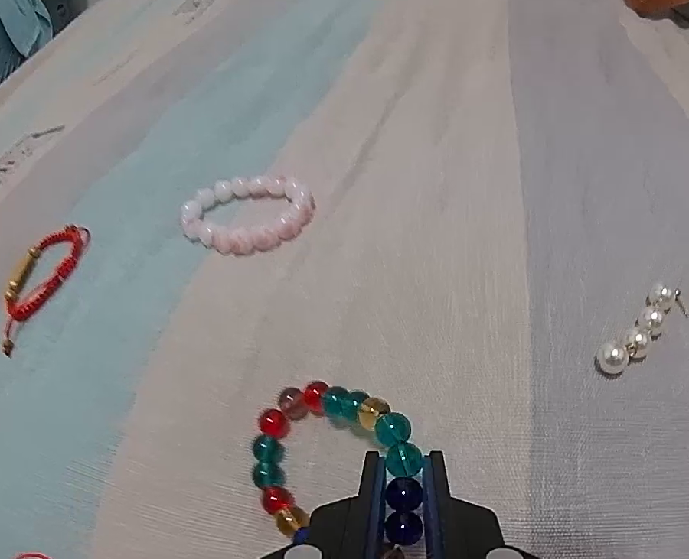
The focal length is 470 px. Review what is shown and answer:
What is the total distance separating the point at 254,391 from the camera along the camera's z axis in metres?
0.171

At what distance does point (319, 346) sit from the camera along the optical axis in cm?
18.1

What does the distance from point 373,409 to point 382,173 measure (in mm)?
153

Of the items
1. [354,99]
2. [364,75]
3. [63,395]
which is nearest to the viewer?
[63,395]

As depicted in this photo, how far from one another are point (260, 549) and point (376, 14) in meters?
0.561

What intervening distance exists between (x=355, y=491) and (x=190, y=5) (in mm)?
883

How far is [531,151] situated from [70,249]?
0.290 metres

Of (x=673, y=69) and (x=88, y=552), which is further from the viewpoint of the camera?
(x=673, y=69)

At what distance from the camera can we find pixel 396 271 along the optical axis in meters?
0.203

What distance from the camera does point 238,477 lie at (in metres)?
0.149

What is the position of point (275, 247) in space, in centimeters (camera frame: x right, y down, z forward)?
(-3.3, -1.6, 22.7)

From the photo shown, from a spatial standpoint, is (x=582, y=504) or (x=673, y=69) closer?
(x=582, y=504)

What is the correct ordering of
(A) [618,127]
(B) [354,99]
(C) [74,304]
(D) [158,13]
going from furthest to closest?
(D) [158,13] > (B) [354,99] > (A) [618,127] > (C) [74,304]

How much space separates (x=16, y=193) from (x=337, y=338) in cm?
38.2

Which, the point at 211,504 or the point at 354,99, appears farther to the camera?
the point at 354,99

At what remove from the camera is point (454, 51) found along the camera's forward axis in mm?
401

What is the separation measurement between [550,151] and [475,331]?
5.89 inches

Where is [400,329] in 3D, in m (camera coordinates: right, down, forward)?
(0.022, 0.019, 0.180)

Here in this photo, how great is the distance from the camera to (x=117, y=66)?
1.960 ft

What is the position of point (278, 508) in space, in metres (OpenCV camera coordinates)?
(-0.023, 0.071, 0.135)

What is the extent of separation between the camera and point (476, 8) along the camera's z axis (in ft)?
1.640

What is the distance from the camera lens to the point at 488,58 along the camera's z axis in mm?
383

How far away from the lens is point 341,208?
0.241 metres
